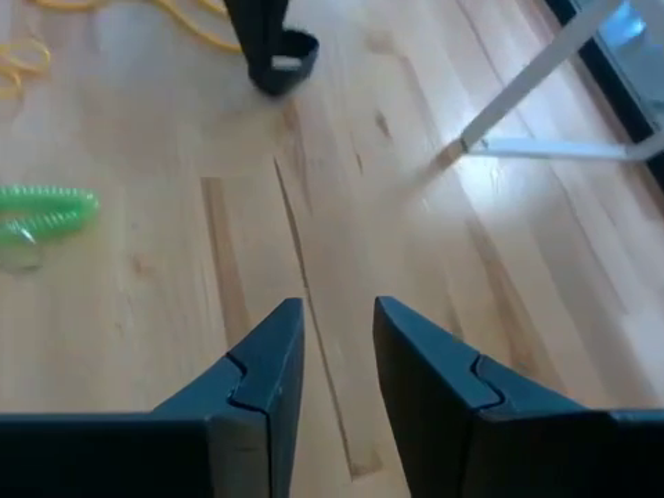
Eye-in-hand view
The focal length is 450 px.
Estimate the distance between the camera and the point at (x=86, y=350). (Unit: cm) 17.4 cm
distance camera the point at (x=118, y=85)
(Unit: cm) 23.3 cm
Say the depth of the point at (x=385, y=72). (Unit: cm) 32.9 cm
